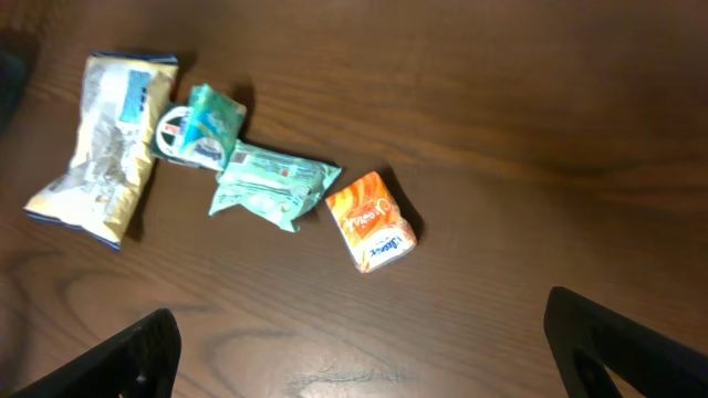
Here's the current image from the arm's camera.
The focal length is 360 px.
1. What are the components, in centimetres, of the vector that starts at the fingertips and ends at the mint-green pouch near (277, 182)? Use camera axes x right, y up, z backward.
-6.8, 4.8, -23.6
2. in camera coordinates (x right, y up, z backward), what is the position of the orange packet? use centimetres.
2.4, -3.2, -29.4
